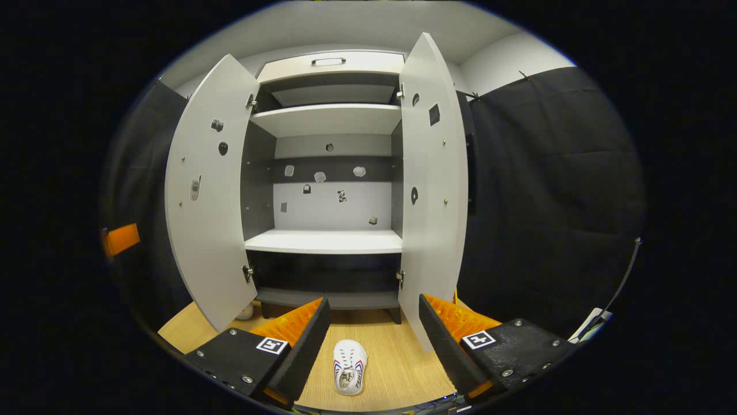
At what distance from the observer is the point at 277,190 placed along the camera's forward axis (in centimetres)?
65.3

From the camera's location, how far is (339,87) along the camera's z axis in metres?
0.480

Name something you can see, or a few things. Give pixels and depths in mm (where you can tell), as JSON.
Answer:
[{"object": "shoe cabinet", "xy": [327, 241], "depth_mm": 493}, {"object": "wooden floor", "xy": [397, 362]}]

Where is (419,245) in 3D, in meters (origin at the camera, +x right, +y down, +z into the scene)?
(0.096, 0.074, 0.342)

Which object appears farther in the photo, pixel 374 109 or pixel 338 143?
pixel 338 143

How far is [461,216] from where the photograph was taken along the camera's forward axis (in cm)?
21.6

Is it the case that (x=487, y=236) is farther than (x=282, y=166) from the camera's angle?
Yes

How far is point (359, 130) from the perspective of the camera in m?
0.610

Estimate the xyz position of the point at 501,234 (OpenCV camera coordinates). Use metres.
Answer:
(0.705, 0.137, 0.792)

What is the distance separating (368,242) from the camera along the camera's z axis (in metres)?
0.492

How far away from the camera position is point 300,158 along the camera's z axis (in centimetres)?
65.0

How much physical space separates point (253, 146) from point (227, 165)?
0.473ft

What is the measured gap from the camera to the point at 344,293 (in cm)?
50.9

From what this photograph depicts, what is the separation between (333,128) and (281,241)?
45.7cm

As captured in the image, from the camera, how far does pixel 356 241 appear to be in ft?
1.687

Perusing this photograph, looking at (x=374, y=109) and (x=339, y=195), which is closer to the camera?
(x=374, y=109)

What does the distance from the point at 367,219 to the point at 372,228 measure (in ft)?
0.141

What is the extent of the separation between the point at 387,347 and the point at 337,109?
0.746m
